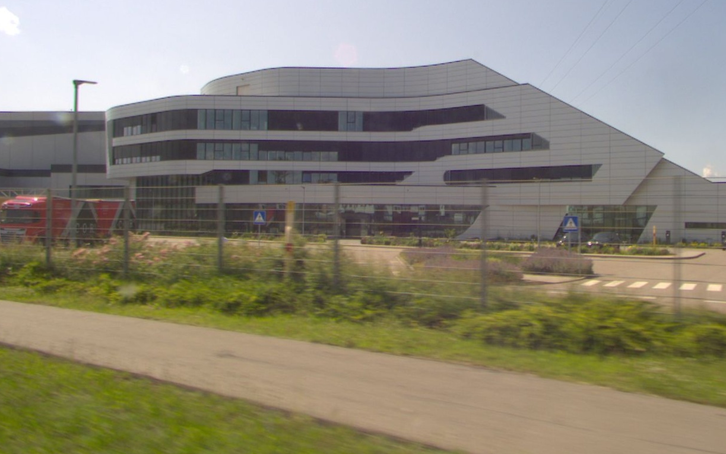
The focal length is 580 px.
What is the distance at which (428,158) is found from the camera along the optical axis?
78415mm

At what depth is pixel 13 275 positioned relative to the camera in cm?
1415

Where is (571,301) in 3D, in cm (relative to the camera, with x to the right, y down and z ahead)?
(269, 92, 730)

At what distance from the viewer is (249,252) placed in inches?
429

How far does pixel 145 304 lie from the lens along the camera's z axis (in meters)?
10.7

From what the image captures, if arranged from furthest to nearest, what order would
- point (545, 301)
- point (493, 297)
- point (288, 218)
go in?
1. point (288, 218)
2. point (493, 297)
3. point (545, 301)

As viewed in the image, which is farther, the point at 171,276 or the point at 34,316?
the point at 171,276

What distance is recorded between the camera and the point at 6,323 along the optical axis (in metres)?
8.53

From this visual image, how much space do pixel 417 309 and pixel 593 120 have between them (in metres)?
62.6

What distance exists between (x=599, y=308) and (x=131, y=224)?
30.2ft

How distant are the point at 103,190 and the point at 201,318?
196 inches

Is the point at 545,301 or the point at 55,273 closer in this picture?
the point at 545,301

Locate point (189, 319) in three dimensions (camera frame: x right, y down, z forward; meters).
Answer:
(-2.53, 1.30, 8.94)

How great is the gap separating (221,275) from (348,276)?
233 centimetres

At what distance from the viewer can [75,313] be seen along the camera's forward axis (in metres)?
9.60

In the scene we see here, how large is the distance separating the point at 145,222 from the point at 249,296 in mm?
3646

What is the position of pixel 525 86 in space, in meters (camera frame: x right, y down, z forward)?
(20.07, -16.65, 69.57)

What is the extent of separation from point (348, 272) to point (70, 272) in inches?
258

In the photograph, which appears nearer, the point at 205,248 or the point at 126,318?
the point at 126,318

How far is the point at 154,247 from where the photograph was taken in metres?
13.2

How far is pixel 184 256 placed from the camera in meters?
12.3

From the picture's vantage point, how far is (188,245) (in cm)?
1279

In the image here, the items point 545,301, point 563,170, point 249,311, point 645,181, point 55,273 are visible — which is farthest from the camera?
point 563,170
